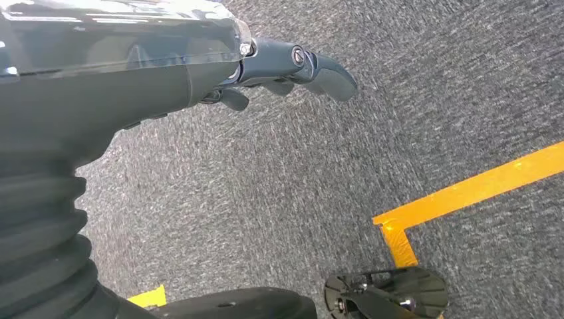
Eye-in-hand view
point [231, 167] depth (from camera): 23.5 in
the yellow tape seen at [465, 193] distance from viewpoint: 15.0 in
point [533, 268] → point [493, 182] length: 4.2 in
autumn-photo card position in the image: not in this picture
